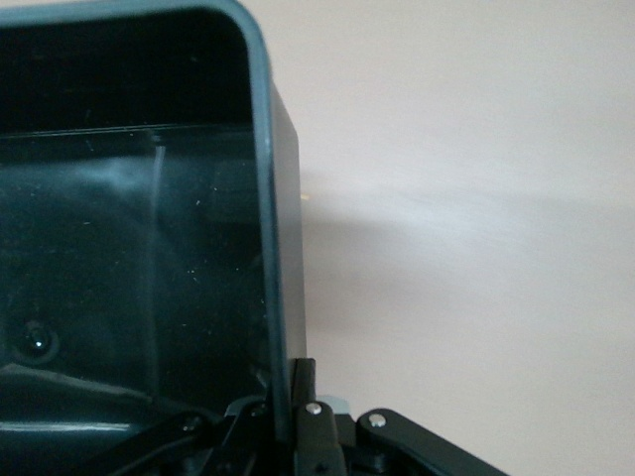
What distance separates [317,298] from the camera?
0.355m

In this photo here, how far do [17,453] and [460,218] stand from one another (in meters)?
0.341

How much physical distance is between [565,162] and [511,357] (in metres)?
0.176

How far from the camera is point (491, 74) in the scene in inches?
12.91

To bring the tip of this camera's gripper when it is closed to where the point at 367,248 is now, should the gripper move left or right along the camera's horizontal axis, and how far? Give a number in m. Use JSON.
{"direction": "right", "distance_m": 0.054}

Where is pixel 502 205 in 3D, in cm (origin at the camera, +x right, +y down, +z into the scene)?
(15.8, -2.9, 33.2)

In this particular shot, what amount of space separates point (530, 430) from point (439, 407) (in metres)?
0.082

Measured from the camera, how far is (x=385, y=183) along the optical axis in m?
0.342

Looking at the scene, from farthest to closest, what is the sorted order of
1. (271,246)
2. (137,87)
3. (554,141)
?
(554,141) > (137,87) > (271,246)

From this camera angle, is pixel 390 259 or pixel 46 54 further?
pixel 390 259

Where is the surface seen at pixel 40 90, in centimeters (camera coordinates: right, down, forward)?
(-9.8, -5.2, 13.3)

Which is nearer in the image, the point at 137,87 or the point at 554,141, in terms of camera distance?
the point at 137,87

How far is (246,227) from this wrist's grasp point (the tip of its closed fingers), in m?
0.075

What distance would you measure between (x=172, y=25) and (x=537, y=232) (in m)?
0.331

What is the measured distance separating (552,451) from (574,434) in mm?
25

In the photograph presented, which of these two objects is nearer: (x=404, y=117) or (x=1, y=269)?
(x=1, y=269)

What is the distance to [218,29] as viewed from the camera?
87 millimetres

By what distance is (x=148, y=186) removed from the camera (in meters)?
0.189

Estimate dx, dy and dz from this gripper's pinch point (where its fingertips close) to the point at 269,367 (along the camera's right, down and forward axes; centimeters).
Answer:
(-1.5, 0.6, 3.2)

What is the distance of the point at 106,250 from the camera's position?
19.6 cm

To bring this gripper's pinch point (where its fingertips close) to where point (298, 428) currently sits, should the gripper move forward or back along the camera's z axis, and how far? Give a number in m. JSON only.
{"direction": "back", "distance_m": 0.056}

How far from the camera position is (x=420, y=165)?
0.338 meters

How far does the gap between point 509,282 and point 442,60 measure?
20.2 cm

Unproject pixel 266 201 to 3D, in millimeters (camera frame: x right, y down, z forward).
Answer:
(-11, -8, 82)

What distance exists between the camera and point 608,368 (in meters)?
0.329

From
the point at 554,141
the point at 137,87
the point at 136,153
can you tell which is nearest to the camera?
the point at 137,87

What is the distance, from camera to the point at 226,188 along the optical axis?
18.6 centimetres
